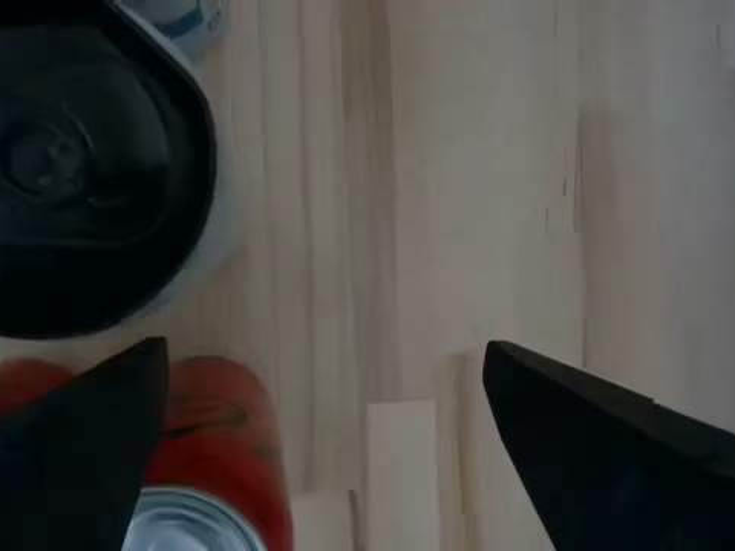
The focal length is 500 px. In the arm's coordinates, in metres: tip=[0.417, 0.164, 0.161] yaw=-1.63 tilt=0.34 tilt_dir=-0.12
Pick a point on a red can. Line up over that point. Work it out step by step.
Red can: at (210, 444)
Spot straight below the gripper: (308, 311)
Gap right in the picture ≈ -0.032 m
Gap up in the picture ≈ -0.024 m
Picture right, in the arm's axes = (cos(yaw), sin(yaw)) = (cos(-1.63), sin(-1.63)) = (-0.059, -0.998)
Picture up, in the arm's axes = (-sin(yaw), cos(yaw)) = (0.998, -0.059)
Move = gap right × picture right + gap up × picture up = -0.032 × (-0.059, -0.998) + (-0.024) × (0.998, -0.059) = (-0.022, 0.033) m
New position = tip + move = (0.417, 0.164) + (-0.022, 0.033) = (0.395, 0.197) m
Length of the move = √((-0.022)² + 0.033²) = 0.040 m
Lined up to begin with (within 0.02 m)? 0.040 ≥ 0.02, so no
